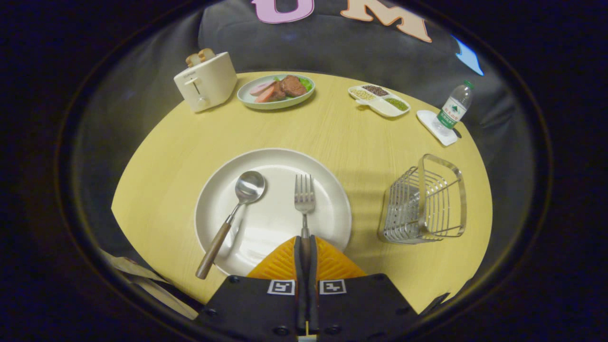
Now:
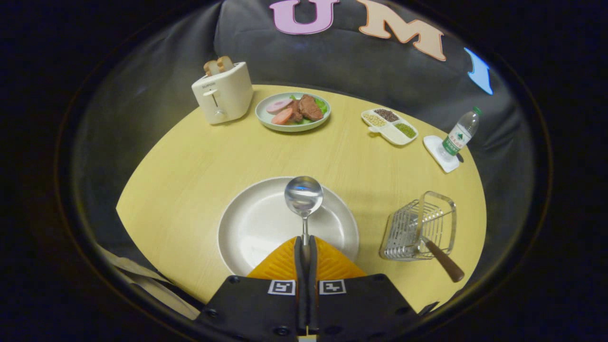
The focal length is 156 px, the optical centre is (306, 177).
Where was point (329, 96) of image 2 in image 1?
[315, 76]
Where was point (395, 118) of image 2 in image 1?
[385, 93]
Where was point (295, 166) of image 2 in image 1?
[278, 141]
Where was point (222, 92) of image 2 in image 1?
[203, 80]
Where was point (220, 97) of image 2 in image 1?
[201, 84]
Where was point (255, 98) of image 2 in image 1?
[239, 84]
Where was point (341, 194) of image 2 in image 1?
[329, 166]
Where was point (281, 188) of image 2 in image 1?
[264, 165]
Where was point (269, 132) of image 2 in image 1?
[251, 112]
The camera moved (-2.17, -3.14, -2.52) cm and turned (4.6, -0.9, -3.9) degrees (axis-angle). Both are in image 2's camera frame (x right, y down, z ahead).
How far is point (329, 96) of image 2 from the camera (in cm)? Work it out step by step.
Match in image 1: (315, 76)
Lens distortion: too large to triangulate
Estimated depth ≈ 51.5 cm
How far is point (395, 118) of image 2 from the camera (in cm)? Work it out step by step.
Match in image 1: (385, 93)
Lens distortion: too large to triangulate
Estimated depth ≈ 41.8 cm
